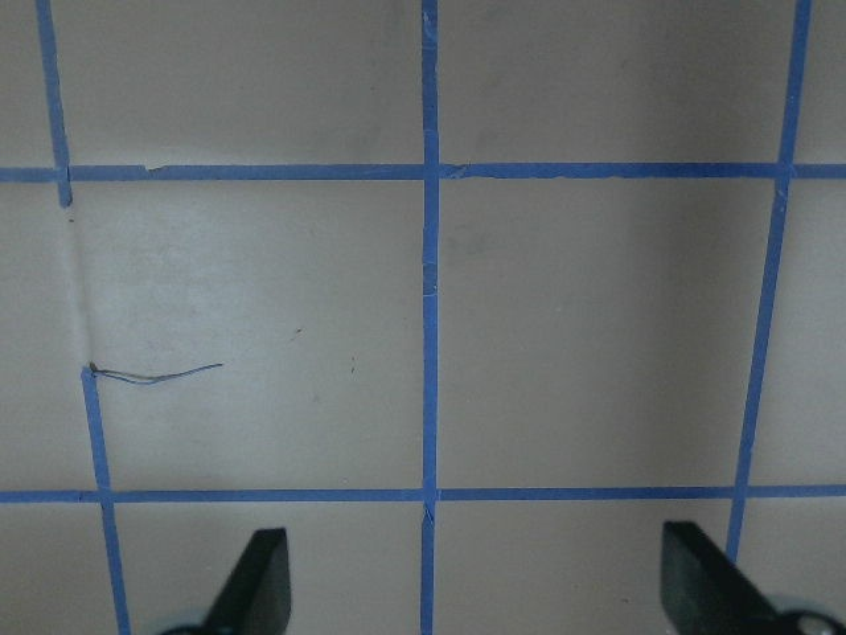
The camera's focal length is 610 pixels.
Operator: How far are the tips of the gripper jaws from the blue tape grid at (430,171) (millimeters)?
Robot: 297
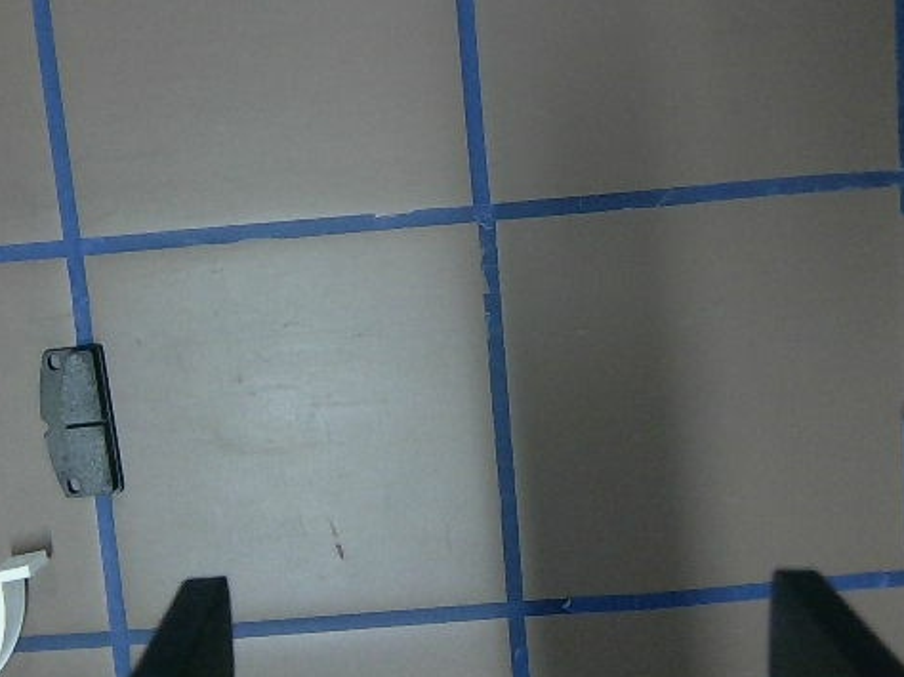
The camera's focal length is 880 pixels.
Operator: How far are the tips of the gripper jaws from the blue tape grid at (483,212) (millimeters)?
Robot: 362
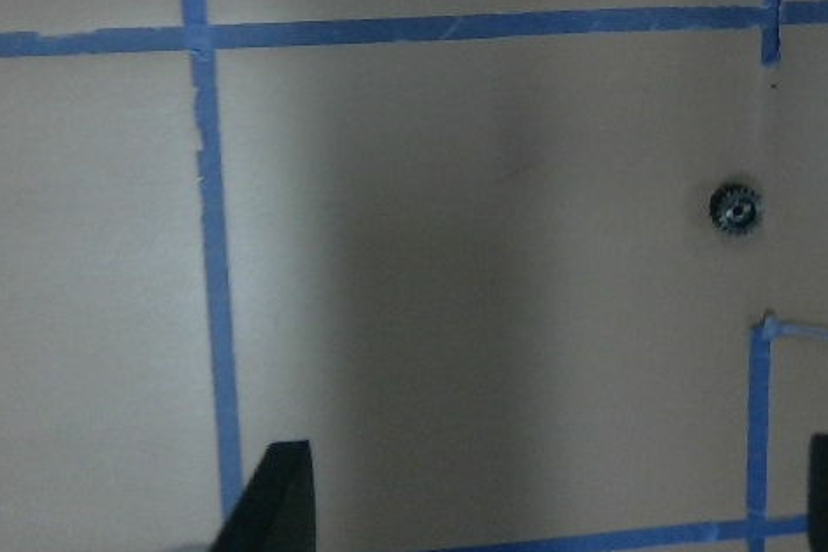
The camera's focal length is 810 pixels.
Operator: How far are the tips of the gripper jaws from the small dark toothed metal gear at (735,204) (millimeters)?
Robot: 225
